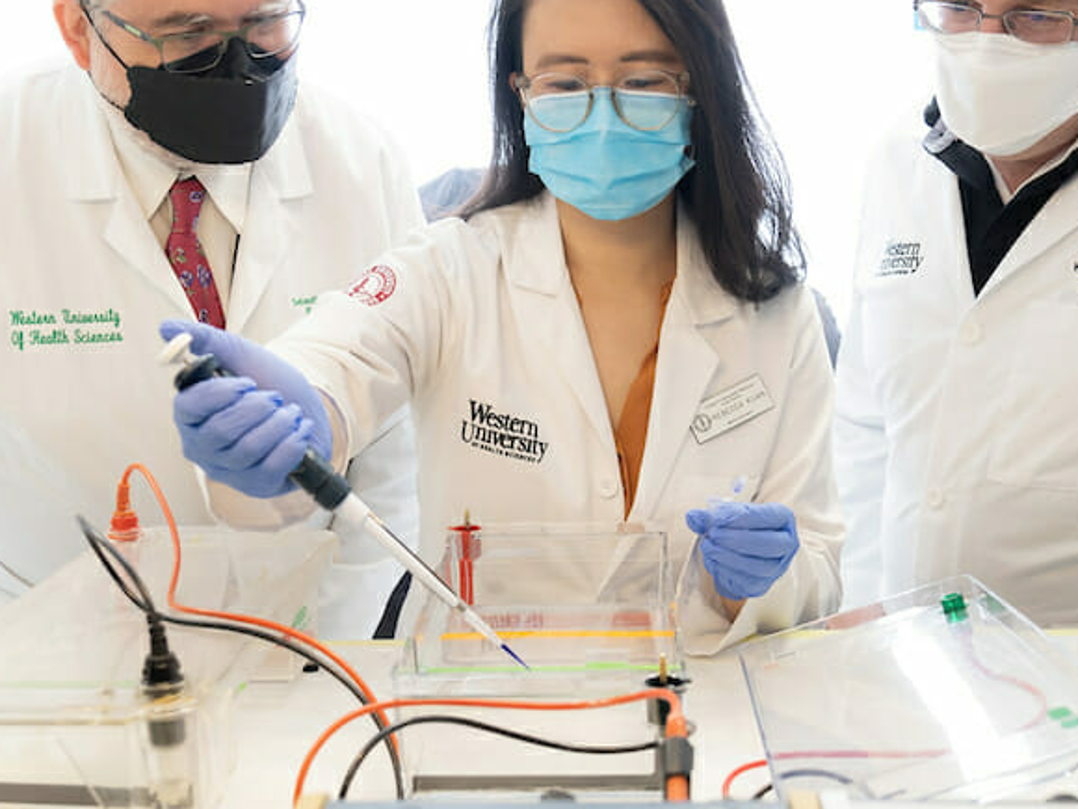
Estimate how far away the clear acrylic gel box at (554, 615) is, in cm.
124.0
